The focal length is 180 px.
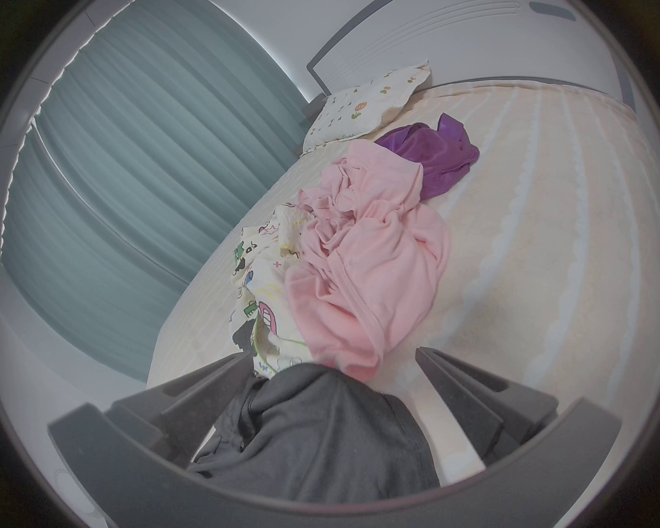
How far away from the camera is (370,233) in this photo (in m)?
0.153

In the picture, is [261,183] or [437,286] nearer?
[437,286]

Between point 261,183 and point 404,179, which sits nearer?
point 404,179

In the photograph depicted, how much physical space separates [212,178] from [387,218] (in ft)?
4.531

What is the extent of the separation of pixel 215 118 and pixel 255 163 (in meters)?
0.446

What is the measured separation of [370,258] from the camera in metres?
0.148

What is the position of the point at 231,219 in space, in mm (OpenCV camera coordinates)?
(-749, -342, 1238)

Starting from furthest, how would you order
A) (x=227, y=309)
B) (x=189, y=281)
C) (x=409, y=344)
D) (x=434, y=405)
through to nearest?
(x=189, y=281) > (x=227, y=309) > (x=409, y=344) > (x=434, y=405)

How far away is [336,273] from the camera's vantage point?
0.153 m

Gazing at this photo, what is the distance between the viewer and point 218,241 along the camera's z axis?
4.079ft

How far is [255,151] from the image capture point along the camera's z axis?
1126mm

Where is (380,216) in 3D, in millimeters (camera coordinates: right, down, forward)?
(46, -43, 157)

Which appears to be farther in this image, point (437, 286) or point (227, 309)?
point (227, 309)

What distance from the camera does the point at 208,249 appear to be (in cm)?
122.6

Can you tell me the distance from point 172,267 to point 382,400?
5.378 feet

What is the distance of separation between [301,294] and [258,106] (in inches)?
59.64

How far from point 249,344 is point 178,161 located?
1415 millimetres

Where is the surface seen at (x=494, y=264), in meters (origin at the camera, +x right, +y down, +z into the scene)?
(0.146, 0.001, 0.123)

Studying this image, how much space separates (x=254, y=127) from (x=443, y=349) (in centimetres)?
154.2

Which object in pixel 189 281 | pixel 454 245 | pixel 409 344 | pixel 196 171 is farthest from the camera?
pixel 189 281

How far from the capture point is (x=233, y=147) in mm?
1036

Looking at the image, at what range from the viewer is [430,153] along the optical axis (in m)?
0.197

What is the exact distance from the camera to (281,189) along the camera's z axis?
749 mm
